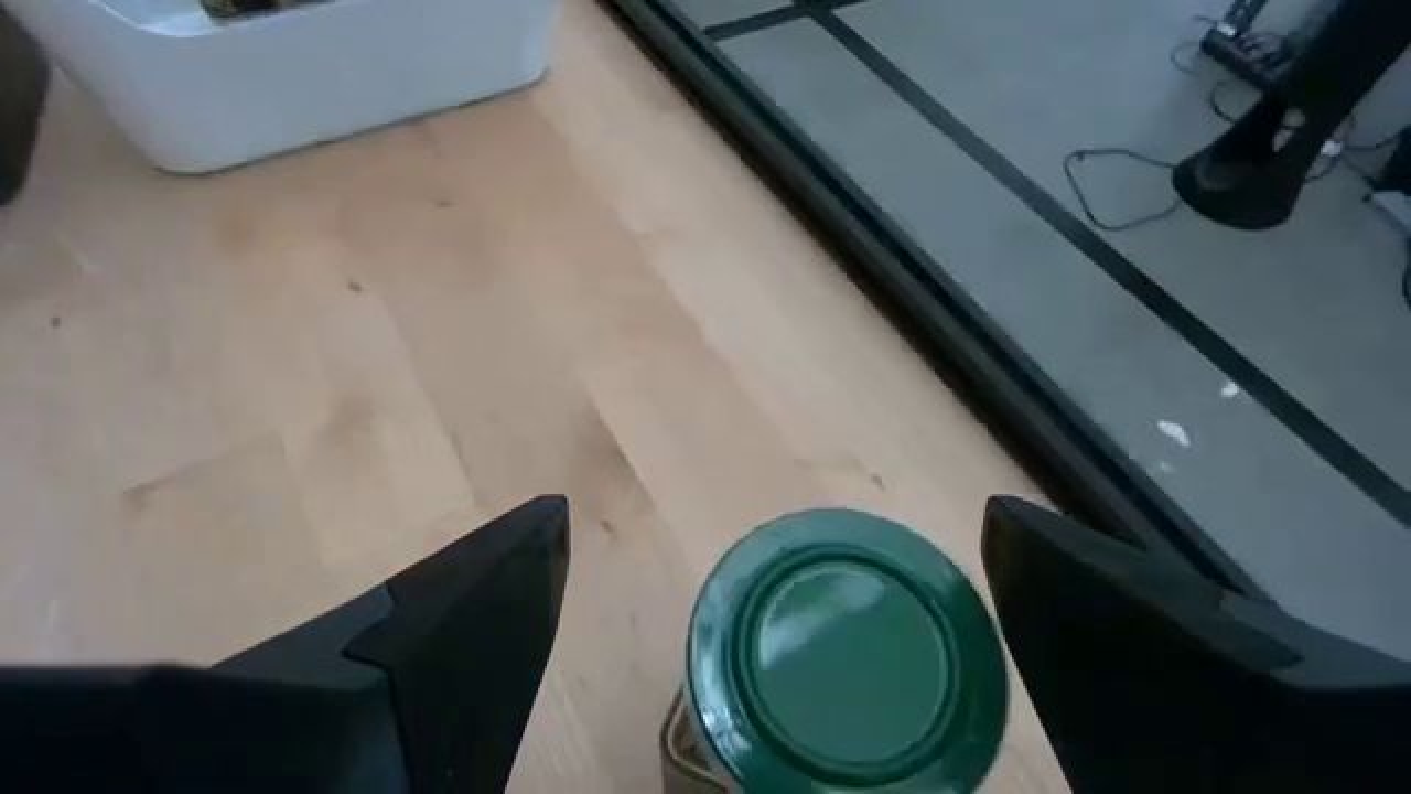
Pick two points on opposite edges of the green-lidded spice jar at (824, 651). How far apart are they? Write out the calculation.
True size ~ 4.3 cm
Edges: (688, 651), (1002, 651)
Size in the image = 1002 - 688 = 314 px
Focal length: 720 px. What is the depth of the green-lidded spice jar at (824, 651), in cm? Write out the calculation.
Distance from the camera = focal length * true size / size in the image = 720 * 4.3 / 314 = 9.9 cm
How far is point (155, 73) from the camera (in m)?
0.256
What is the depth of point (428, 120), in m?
0.321
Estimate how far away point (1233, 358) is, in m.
1.362
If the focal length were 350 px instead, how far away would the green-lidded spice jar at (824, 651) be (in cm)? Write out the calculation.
Distance from the camera = focal length * true size / size in the image = 350 * 4.3 / 314 = 4.8 cm
